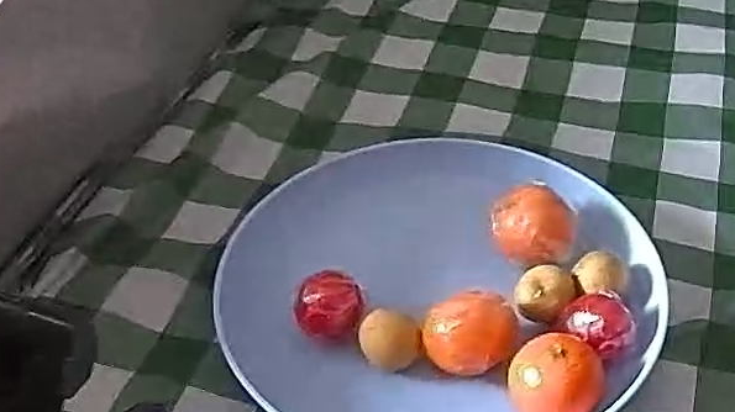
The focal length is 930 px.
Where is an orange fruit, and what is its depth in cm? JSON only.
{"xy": [468, 331], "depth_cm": 36.4}
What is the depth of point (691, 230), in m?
0.453
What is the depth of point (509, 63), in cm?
56.0
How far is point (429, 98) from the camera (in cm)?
53.2
